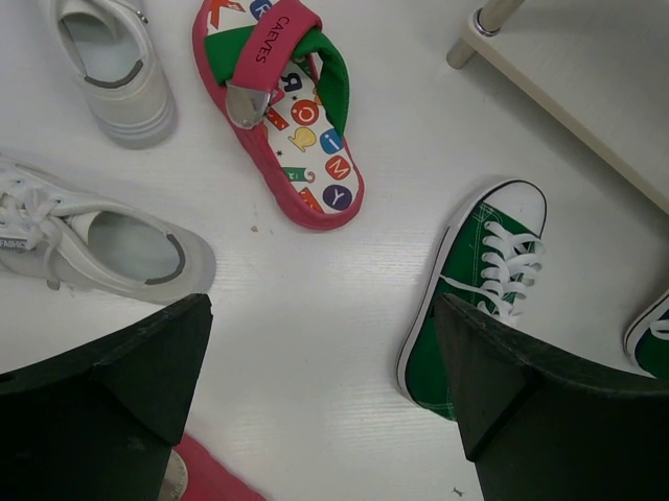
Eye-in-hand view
[request] After rotating the image 180 degrees, would the white sneaker at (100, 36) be shown lower than the insole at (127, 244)?
[reply] Yes.
[request] Is the insole closer to the left or right edge of the photo?
[reply] Left.
[request] If this photo were mirrored horizontally, would the white sneaker at (100, 36) appear to the left or right of the flip-flop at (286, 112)?
[reply] Right.
[request] If I want to set a napkin beside the flip-flop on the side facing the white sneaker at (100, 36), which side of the flip-flop is that in the image, left or right?
[reply] Left.
[request] Asked which side of the insole the green sneaker at (491, 249) is on, which answer would be the truth, left or right?
[reply] Right.
[request] If the image centre were the origin and the x-axis pointed left, would the green sneaker at (491, 249)'s x value be negative or positive?
[reply] Negative.
